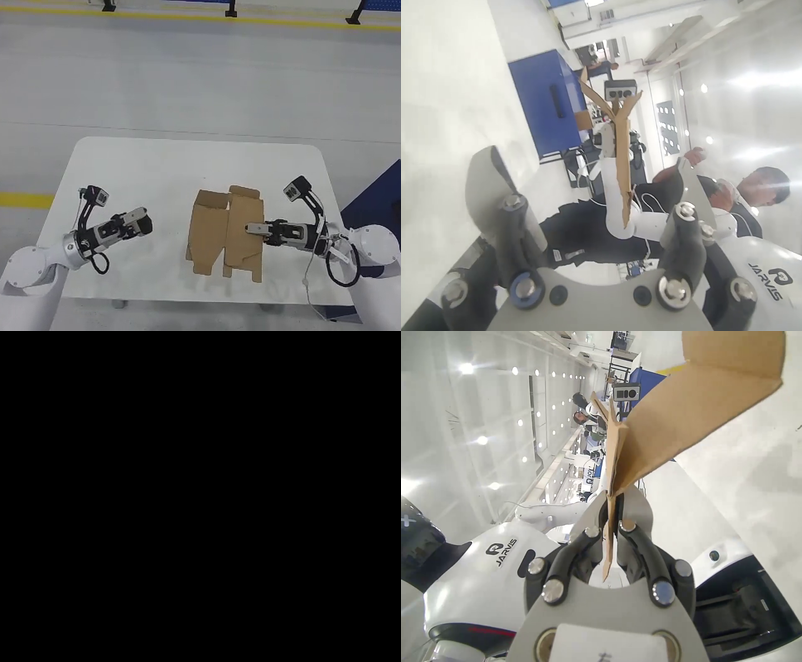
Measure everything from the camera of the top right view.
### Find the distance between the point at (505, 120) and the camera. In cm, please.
55.5 cm.

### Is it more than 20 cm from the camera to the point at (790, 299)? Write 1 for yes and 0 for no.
1

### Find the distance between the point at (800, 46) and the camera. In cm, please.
347.3 cm.

